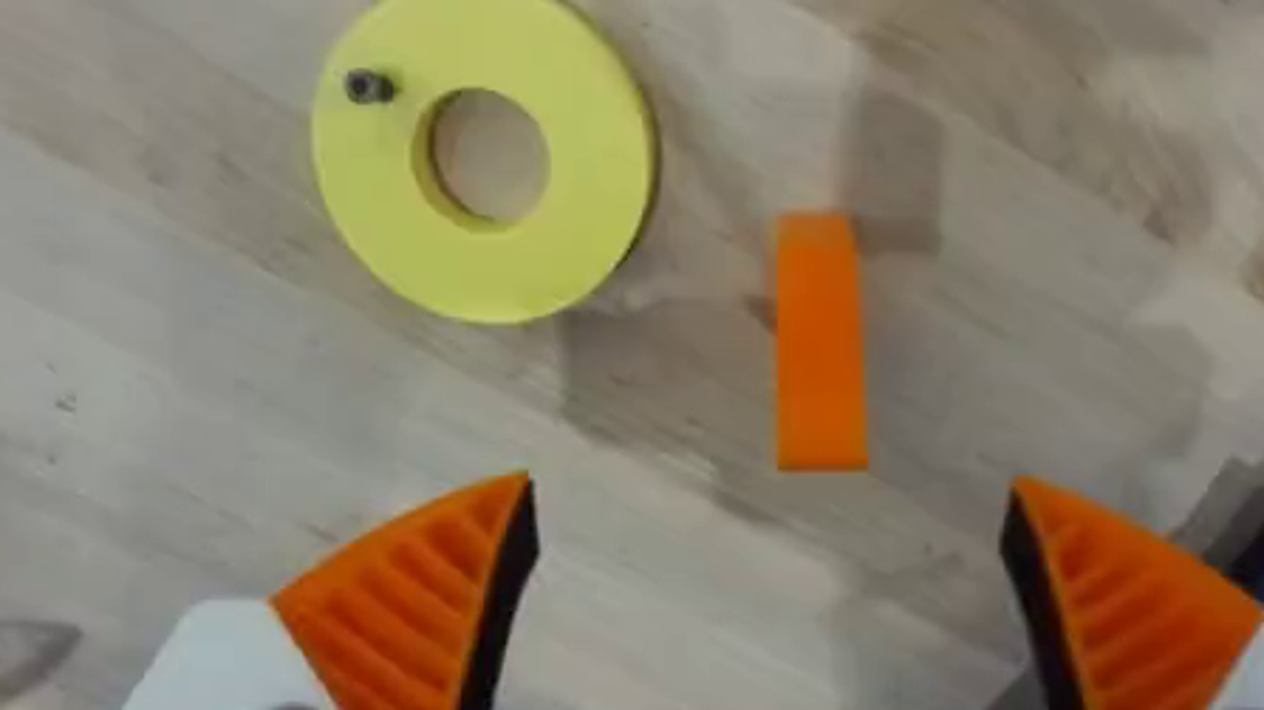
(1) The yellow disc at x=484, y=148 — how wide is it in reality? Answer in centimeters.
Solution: roughly 8.7 centimeters
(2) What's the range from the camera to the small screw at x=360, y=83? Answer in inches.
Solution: roughly 10.1 inches
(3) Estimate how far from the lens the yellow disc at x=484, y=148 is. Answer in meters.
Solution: roughly 0.284 meters
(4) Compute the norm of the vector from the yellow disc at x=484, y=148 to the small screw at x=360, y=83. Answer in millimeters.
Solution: roughly 38 millimeters
